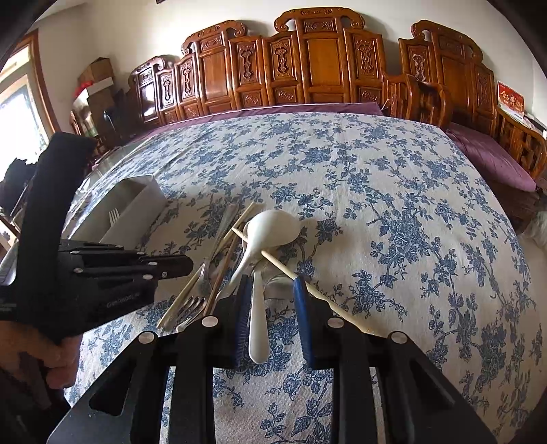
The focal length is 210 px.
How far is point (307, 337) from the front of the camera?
0.07 metres

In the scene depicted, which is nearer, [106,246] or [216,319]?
[216,319]

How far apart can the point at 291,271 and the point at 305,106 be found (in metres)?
1.06

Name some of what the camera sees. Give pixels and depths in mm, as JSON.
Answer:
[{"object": "white spoon handle", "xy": [258, 321], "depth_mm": 145}]

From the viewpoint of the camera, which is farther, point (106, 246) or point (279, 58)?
point (279, 58)

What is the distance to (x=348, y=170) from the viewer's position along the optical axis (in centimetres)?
30.0

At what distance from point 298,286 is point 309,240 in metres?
0.12

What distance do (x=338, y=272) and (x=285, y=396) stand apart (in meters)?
0.12

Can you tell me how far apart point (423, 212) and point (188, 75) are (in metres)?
1.61

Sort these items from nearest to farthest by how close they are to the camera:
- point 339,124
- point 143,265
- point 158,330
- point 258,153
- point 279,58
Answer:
point 143,265 → point 158,330 → point 258,153 → point 339,124 → point 279,58

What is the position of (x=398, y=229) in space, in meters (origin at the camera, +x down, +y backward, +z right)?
(-0.001, -0.210, 0.143)

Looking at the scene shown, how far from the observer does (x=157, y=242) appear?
258mm

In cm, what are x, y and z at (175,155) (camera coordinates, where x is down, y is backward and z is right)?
(-19.4, -47.8, -25.1)

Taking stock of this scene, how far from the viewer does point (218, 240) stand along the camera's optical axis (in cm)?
24.4

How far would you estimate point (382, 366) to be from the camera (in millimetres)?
59

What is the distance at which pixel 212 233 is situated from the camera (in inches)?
9.95

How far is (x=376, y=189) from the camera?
262 mm

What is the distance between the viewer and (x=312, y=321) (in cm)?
8.1
